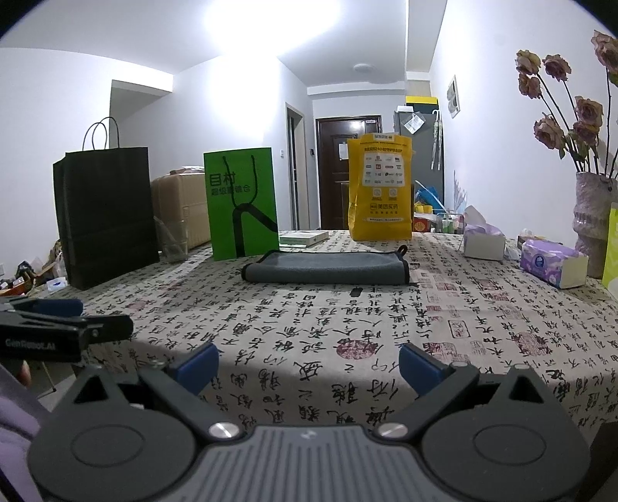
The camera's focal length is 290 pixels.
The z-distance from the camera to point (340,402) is 244 millimetres.
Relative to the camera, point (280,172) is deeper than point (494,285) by 3044 millimetres.
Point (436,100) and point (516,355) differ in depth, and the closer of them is point (516,355).
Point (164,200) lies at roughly 716 millimetres from the camera.
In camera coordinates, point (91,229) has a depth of 514 millimetres.
